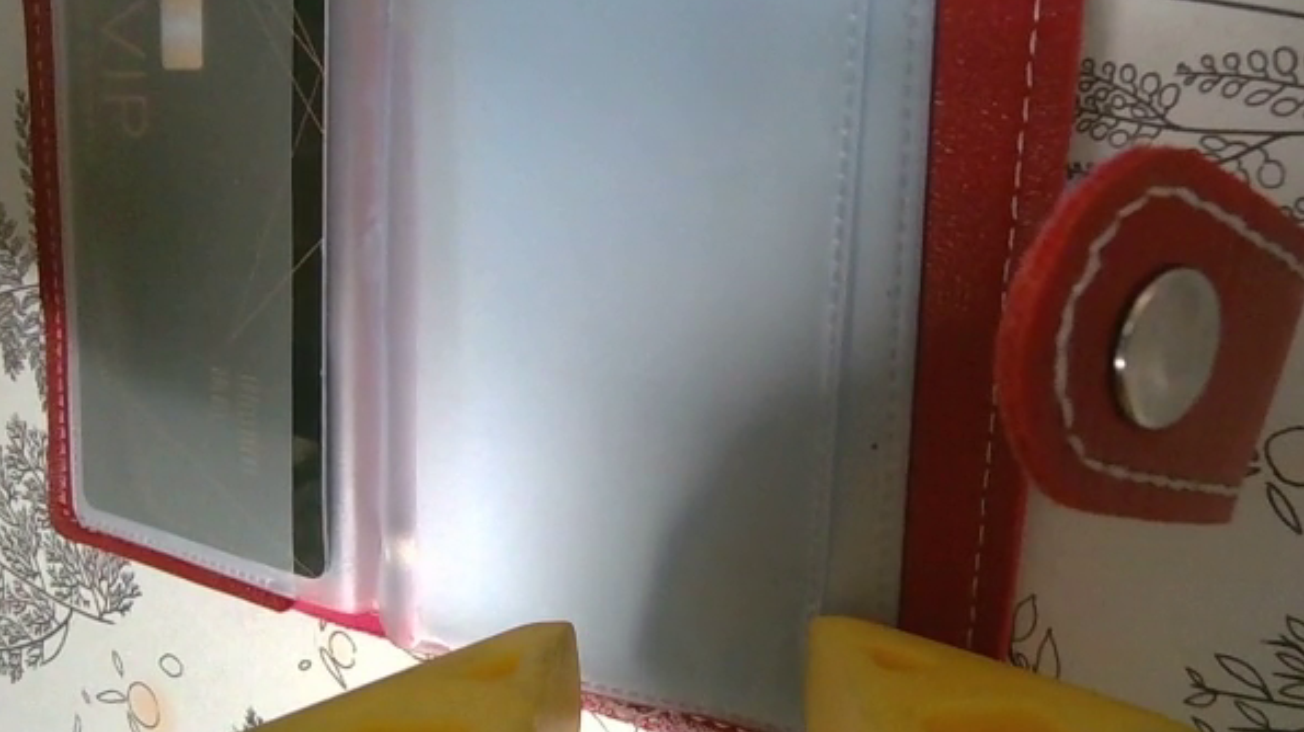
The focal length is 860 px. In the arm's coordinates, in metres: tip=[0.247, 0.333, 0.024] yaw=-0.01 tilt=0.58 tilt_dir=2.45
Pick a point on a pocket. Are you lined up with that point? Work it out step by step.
Pocket: at (634, 246)
Spot straight below the gripper: (716, 637)
Offset right in the image ≈ -0.007 m
Offset up in the image ≈ 0.045 m
Image right, in the arm's axes = (cos(yaw), sin(yaw)) = (cos(-0.01), sin(-0.01)) = (1.000, -0.010)
Image up, in the arm's axes = (-sin(yaw), cos(yaw)) = (0.010, 1.000)
Move = offset right · image right + offset up · image up = -0.007 · (1.000, -0.010) + 0.045 · (0.010, 1.000) = (-0.007, 0.045) m
Target = tip + move = (0.247, 0.333) + (-0.007, 0.045) = (0.240, 0.378) m
Length of the move = √((-0.007)² + 0.045²) = 0.046 m
Lined up (within 0.02 m)? 0.046 ≥ 0.02, so no
